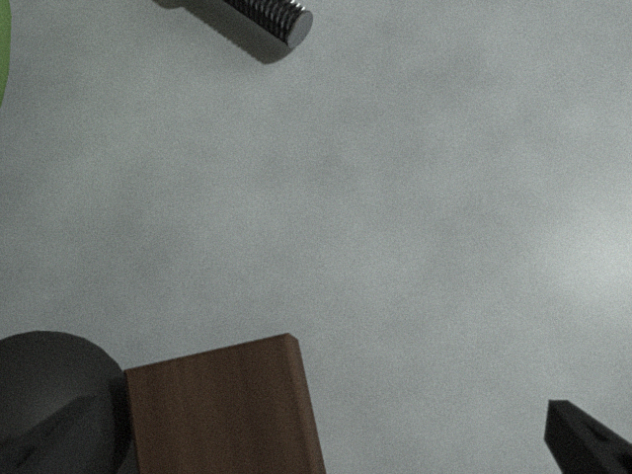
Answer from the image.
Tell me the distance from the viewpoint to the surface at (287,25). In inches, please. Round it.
About 8 in

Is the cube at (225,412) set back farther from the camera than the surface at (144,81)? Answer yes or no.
No

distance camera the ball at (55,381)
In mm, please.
About 151 mm

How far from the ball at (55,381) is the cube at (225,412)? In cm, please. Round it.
About 5 cm

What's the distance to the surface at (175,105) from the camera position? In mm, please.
About 223 mm

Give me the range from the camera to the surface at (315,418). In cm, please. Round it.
About 19 cm

